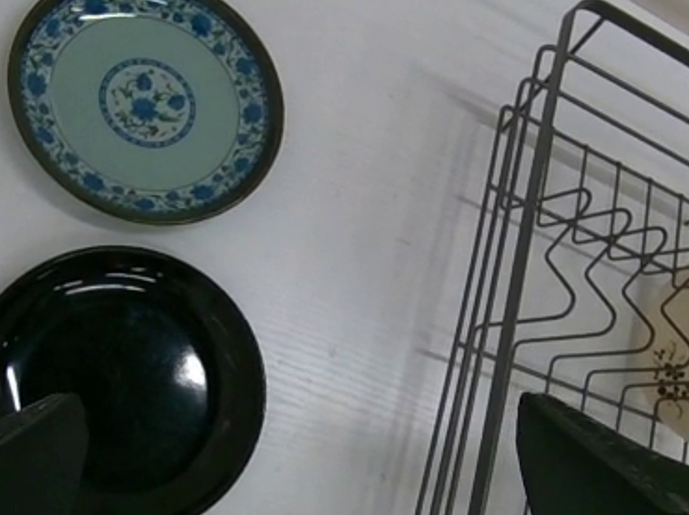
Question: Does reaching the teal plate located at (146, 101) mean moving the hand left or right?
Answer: left

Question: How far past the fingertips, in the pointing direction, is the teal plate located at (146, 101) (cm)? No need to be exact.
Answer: 28cm

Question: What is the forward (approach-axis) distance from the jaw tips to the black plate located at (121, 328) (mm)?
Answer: 161mm

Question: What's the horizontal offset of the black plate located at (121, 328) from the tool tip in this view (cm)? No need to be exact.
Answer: left: 10cm

